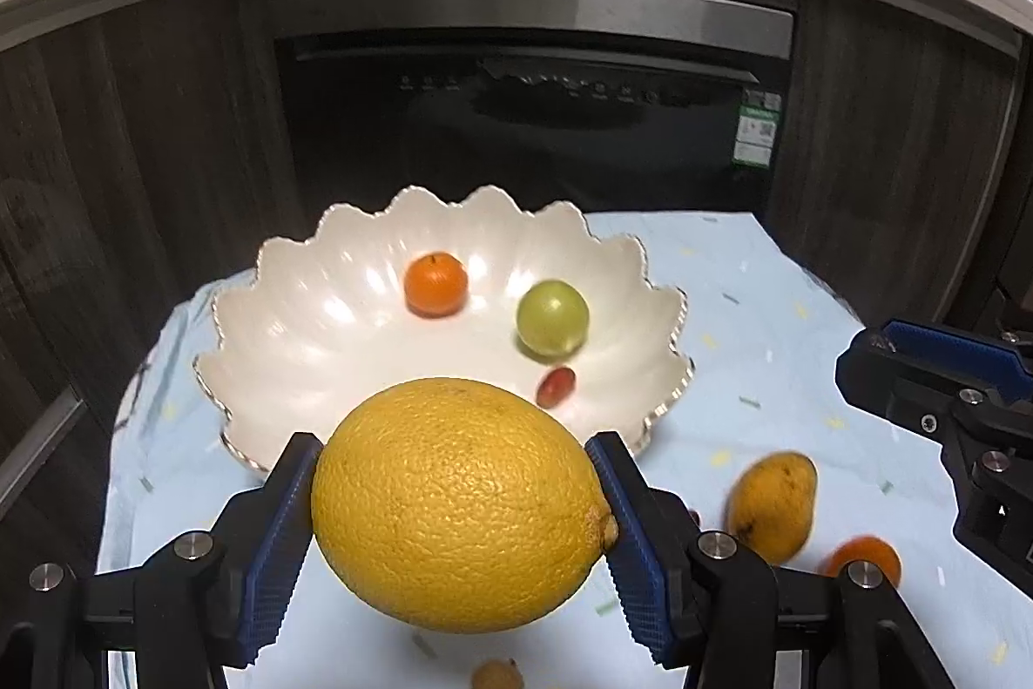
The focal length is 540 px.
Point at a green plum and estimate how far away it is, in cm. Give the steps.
Position in the image: (554, 315)
Opposite edges: (526, 293), (579, 347)
Apparent size = sqrt((579 - 526)^2 + (347 - 293)^2) = 76 px
Physical size: about 4.9 cm
Distance = focal length * physical size / apparent size = 540 * 4.9 / 76 = 34.8 cm
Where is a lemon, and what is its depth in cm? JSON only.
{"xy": [462, 512], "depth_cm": 8.2}
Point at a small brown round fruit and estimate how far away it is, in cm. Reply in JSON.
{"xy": [496, 681], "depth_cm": 18.0}
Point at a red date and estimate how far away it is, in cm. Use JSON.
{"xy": [558, 382], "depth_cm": 31.4}
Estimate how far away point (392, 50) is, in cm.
54.7
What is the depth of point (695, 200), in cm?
55.2
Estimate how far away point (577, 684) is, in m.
0.19
